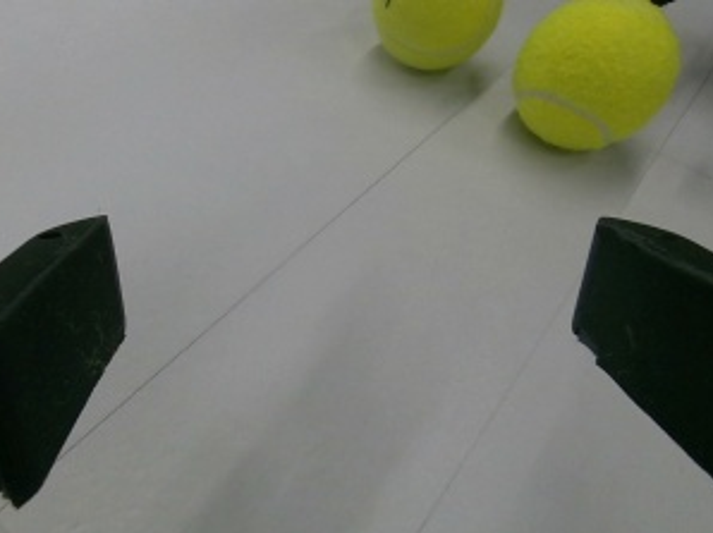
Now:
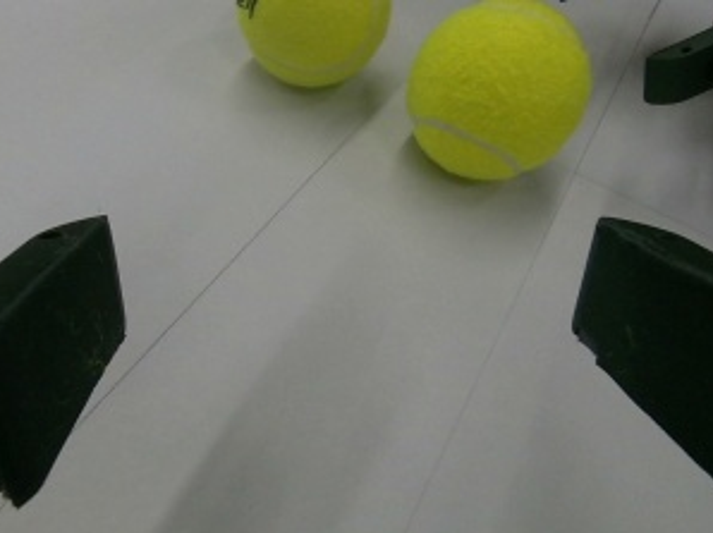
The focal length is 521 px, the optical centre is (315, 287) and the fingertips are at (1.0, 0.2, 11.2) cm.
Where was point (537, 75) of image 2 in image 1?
[633, 52]
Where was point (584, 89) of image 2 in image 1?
[674, 68]
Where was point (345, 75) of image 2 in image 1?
[459, 58]
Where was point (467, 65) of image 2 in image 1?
[572, 44]
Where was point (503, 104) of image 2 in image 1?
[601, 76]
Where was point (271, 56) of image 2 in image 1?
[398, 39]
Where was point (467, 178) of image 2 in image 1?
[562, 147]
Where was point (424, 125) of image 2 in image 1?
[529, 97]
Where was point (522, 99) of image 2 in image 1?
[619, 72]
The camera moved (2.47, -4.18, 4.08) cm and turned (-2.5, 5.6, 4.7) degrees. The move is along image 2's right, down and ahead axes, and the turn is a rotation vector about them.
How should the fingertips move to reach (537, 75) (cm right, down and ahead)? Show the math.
Same point in image 1: (633, 52)
Lens distortion: small
Corrected for the turn = (633, 52) rotated by (2.5, -5.6, -4.7) degrees = (553, 14)
Disparity in y = 14 - 75 = -61 px
Pixels from centre = 14 - 287 = -273 px
Depth = (focal length × move down - pixels from centre × move ahead) / disparity = (521 × (-4.18) - (-273) × 4.08) / (-61) = (-2177.78 - (-1113.84)) / (-61) = -1063.94 / (-61) = 17.4 cm
Right of the camera = (x - centre x) × depth / focal length = (537 - 315) × 17.4 / 521 = 7.4 cm
Down from the camera = (y - centre y) × depth / focal length = (75 - 287) × 17.4 / 521 = -7.1 cm
From the fingertips = (right, down, depth) - fingertips = (7.4, -7.1, 17.4) - (1.0, 0.2, 11.2) = (6.4, -7.3, 6.2) cm
Between the fingers? no
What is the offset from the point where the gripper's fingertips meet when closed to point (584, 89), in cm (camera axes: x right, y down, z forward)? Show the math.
Same point in image 1: (674, 68)
Lens distortion: small
Corrected for the turn = (674, 68) rotated by (2.5, -5.6, -4.7) degrees = (591, 29)
Disparity in y = 29 - 89 = -60 px
Pixels from centre = 29 - 287 = -258 px
Depth = (focal length × move down - pixels from centre × move ahead) / disparity = (521 × (-4.18) - (-258) × 4.08) / (-60) = (-2177.78 - (-1052.64)) / (-60) = -1125.14 / (-60) = 18.8 cm
Right of the camera = (x - centre x) × depth / focal length = (584 - 315) × 18.8 / 521 = 9.7 cm
Down from the camera = (y - centre y) × depth / focal length = (89 - 287) × 18.8 / 521 = -7.1 cm
From the fingertips = (right, down, depth) - fingertips = (9.7, -7.1, 18.8) - (1.0, 0.2, 11.2) = (8.7, -7.3, 7.6) cm
Between the fingers? no
